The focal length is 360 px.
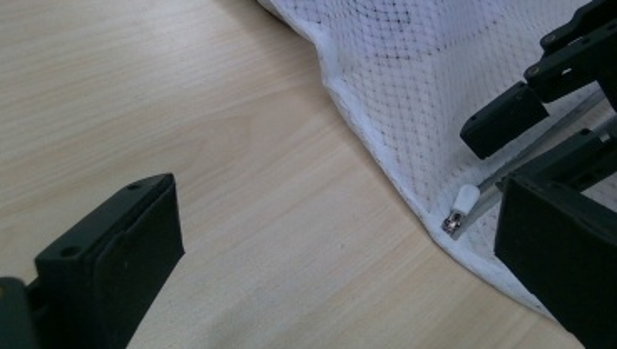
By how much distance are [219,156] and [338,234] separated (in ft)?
0.253

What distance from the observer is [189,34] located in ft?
0.802

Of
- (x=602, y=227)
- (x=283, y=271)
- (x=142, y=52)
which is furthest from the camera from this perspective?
(x=142, y=52)

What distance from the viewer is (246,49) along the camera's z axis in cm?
24.4

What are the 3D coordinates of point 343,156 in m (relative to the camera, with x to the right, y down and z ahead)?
(0.020, -0.011, 0.210)

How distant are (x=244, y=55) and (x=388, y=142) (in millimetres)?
113

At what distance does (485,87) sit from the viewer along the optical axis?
0.244m

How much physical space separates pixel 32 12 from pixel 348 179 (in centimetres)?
23.8

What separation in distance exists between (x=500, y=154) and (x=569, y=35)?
7.2 centimetres

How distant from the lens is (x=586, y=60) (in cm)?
17.1

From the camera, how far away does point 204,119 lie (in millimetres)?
211

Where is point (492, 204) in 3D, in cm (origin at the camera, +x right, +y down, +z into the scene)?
(10.0, 1.6, 19.9)

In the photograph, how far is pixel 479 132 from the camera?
0.197m

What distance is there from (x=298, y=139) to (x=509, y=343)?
145 millimetres

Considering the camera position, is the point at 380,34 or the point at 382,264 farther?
the point at 380,34

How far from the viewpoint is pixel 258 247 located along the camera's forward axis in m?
0.177

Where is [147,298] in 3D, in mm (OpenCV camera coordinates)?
(-36, 27, 80)

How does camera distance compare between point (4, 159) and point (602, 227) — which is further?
point (4, 159)

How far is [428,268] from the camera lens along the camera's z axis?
18.2 cm

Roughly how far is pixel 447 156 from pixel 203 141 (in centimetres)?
14.0

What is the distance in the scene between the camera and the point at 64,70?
8.48 inches

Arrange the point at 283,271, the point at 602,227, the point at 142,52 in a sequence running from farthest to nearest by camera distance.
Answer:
the point at 142,52 > the point at 283,271 > the point at 602,227

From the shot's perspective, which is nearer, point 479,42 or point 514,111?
point 514,111
